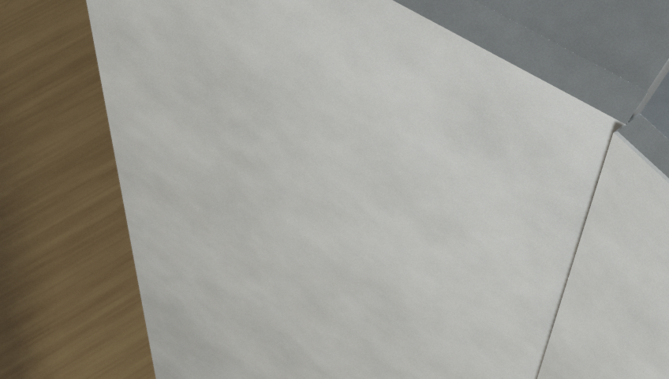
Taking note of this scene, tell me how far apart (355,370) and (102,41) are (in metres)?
0.262

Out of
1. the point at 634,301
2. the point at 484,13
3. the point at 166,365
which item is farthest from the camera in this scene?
the point at 166,365

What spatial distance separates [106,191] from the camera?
54.97 inches

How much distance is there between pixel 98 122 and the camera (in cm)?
143.0

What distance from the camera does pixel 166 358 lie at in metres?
1.163

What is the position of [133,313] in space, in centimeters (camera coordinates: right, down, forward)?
(-16.1, 9.9, 134.1)

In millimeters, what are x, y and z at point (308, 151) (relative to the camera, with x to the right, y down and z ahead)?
(-13, -18, 800)

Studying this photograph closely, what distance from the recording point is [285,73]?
75.5 cm

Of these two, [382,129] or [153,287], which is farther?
[153,287]

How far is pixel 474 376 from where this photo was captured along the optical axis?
88.7 cm

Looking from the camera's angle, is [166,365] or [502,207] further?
[166,365]

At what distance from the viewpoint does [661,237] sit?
2.132 feet

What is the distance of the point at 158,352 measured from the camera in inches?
45.82

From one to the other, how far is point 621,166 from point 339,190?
7.93 inches

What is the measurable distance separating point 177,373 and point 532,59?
0.590 metres

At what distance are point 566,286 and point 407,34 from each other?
14.8 cm

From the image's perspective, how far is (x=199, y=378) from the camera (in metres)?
1.154

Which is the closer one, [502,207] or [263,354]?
[502,207]

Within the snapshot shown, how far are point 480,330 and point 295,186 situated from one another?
11.8 centimetres

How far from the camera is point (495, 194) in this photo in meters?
0.729

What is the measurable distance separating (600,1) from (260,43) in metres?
0.163

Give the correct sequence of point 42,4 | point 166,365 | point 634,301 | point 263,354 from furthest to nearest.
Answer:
point 42,4, point 166,365, point 263,354, point 634,301

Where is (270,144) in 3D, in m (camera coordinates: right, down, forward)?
(-0.031, -0.022, 0.817)
